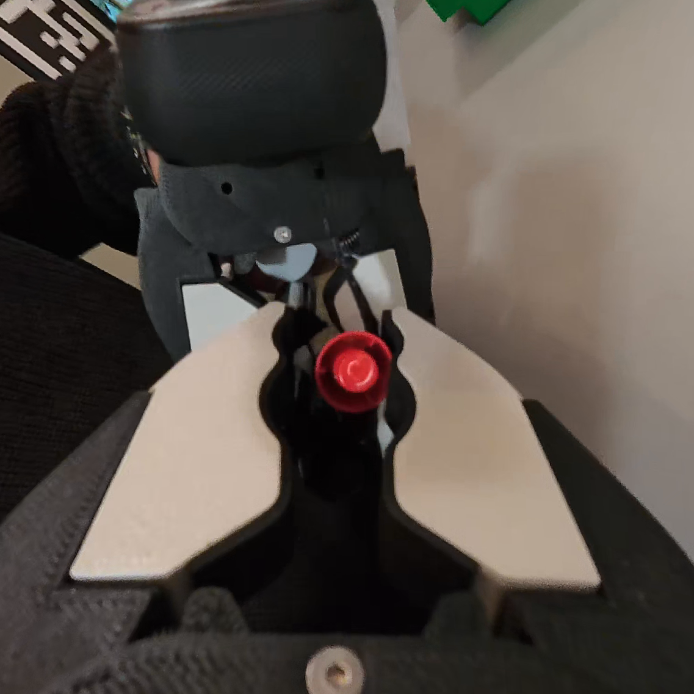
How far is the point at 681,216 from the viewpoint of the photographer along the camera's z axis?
192 mm

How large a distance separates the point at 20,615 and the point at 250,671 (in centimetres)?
3.0

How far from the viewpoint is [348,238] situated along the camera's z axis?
0.17m

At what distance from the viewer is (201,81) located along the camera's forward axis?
7.5 centimetres

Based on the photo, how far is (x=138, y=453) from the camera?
0.08 m

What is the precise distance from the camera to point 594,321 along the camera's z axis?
199 millimetres

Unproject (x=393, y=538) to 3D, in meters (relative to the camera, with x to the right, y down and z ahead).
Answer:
(0.007, 0.029, 0.076)

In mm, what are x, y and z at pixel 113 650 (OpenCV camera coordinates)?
(-27, 34, 56)

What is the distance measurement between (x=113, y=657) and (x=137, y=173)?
0.992 feet

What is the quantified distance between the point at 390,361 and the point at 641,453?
3.96 inches

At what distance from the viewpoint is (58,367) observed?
9.94 inches

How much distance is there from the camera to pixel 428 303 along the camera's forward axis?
0.18 meters

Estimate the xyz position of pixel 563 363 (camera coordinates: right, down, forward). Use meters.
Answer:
(0.088, 0.006, 0.202)

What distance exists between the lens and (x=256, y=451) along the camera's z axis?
0.08 metres

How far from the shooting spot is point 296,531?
0.25 meters
